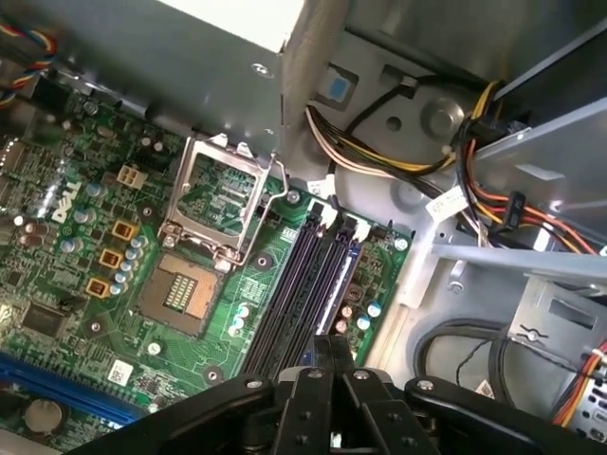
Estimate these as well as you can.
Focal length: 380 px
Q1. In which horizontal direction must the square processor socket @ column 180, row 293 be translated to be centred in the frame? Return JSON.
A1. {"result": "right"}

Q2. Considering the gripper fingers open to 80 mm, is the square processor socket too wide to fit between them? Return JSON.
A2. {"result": false}

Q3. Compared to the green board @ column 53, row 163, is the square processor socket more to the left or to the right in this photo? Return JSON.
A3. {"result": "right"}

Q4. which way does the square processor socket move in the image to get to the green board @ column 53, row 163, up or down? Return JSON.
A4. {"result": "up"}

